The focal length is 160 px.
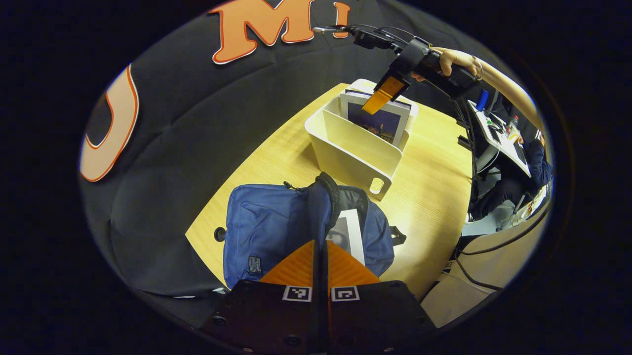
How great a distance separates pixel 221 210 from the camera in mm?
463

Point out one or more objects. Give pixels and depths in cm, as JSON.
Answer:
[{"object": "open schoolbag", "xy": [269, 220], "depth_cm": 33.1}]

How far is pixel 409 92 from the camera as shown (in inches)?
35.34

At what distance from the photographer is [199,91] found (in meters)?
0.22

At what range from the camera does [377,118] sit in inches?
12.89

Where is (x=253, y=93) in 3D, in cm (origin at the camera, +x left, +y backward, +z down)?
(18.3, -37.7, -29.3)

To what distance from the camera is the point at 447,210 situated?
0.36 meters

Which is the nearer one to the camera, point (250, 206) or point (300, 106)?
point (250, 206)

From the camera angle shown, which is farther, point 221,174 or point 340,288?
point 221,174

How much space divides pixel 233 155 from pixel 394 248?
592 millimetres

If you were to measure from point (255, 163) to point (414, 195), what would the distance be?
558 mm

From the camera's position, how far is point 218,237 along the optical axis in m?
0.41

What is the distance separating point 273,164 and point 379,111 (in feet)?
1.28

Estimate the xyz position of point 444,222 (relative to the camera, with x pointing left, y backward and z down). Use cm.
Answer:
(-39.4, -34.4, 14.4)

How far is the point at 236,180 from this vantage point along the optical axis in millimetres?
519

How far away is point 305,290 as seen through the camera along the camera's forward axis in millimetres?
65

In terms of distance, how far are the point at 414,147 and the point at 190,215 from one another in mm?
870

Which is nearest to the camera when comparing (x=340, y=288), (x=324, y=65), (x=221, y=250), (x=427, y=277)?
(x=340, y=288)
